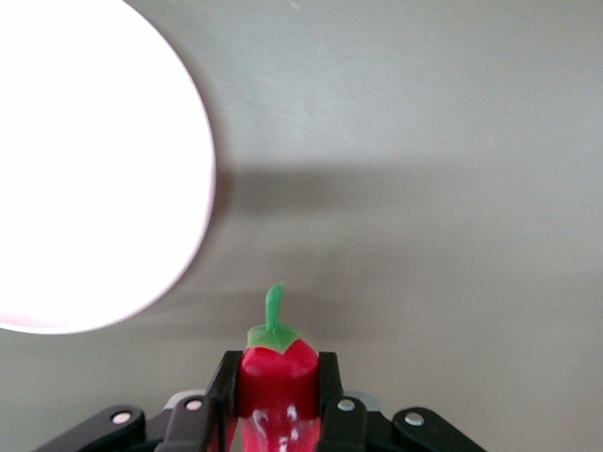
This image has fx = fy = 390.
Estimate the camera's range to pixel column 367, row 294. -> 255 mm.
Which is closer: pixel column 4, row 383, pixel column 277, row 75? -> Pixel column 277, row 75.
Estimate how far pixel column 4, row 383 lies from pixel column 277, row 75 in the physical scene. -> 270 mm.
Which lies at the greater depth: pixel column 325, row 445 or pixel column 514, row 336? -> Pixel column 514, row 336.
